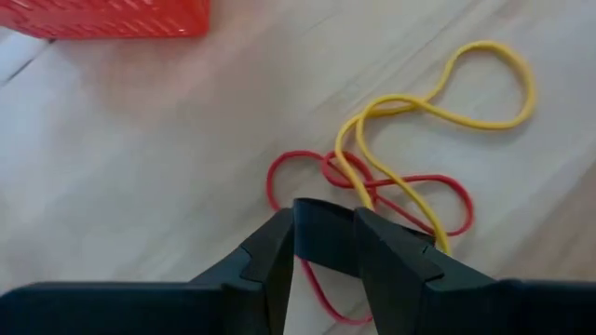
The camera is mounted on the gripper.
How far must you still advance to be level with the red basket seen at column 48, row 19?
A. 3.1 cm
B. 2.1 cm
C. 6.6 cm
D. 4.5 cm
D. 4.5 cm
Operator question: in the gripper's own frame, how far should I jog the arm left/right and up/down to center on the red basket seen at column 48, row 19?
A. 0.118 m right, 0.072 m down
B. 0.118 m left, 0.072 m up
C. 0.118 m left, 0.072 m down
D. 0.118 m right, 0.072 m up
B. 0.118 m left, 0.072 m up
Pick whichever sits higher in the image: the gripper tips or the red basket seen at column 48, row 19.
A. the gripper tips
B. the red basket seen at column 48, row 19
B. the red basket seen at column 48, row 19
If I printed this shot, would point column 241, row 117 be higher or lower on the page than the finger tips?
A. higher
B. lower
A. higher
